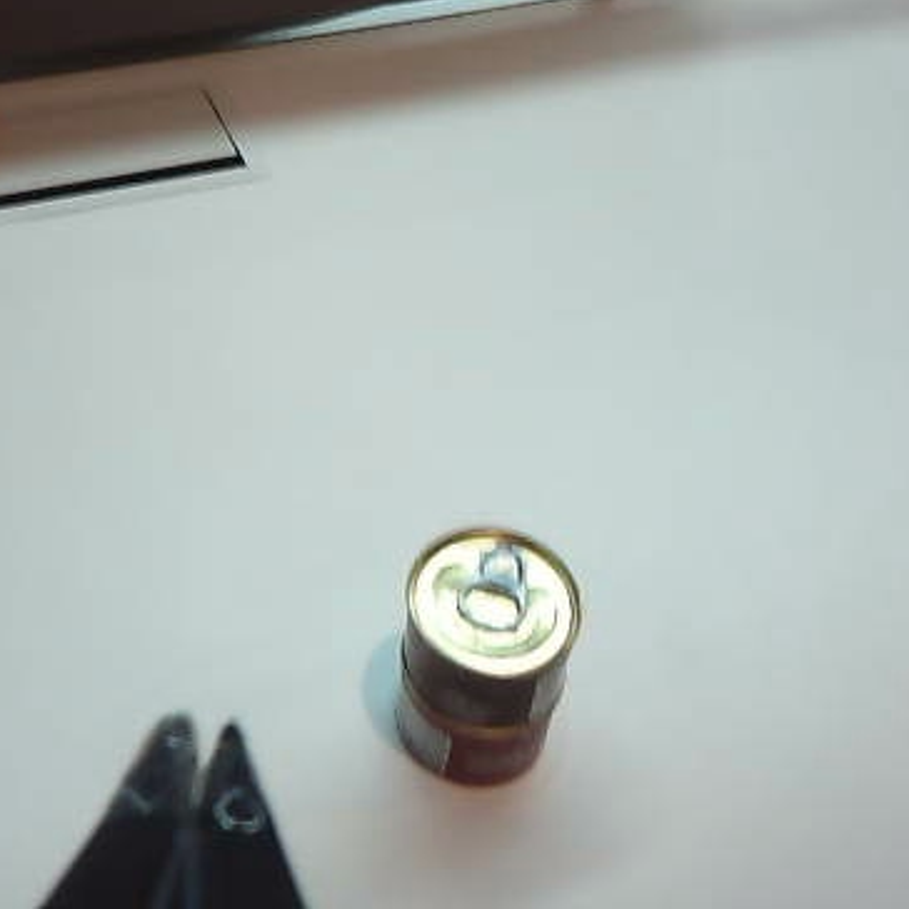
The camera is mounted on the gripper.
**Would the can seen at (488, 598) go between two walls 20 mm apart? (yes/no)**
no

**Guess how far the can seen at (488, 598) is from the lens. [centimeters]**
35.8 cm

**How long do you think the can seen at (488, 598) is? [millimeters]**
85 mm

